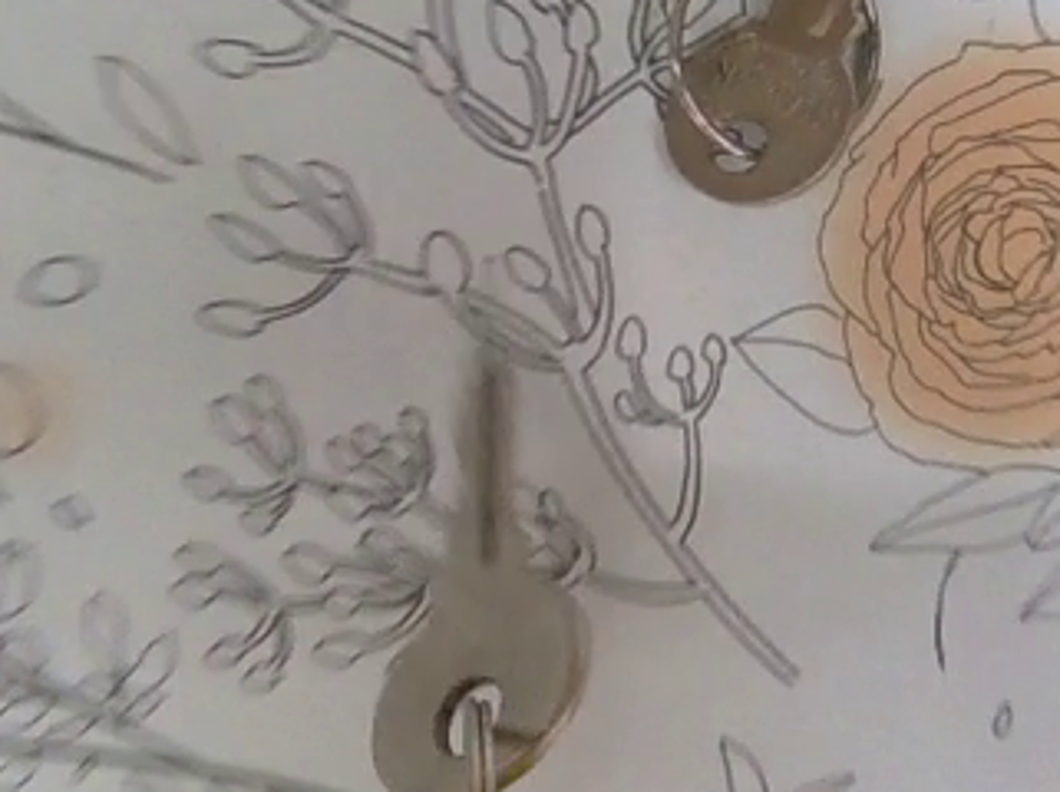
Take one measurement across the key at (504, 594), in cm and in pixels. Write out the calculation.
Real size ≈ 1.5 cm
Edge pixels: (437, 574), (582, 618)
Size in pixels = √((582 − 437)² + (618 − 574)²) = 152 px
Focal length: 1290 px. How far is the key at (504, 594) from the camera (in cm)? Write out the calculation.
Distance from the camera = focal length × real size / size in pixels = 1290 × 1.5 / 152 = 12.7 cm
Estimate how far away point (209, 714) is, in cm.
12.5
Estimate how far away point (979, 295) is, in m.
0.121
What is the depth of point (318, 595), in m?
0.123
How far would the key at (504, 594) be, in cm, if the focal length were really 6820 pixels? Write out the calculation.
Distance from the camera = focal length × real size / size in pixels = 6820 × 1.5 / 152 = 67.3 cm
